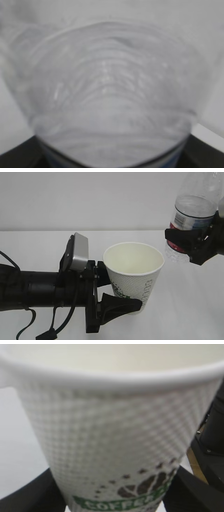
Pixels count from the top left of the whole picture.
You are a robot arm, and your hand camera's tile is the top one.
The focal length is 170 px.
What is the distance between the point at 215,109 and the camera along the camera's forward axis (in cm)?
39.4

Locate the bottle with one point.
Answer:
(112, 97)
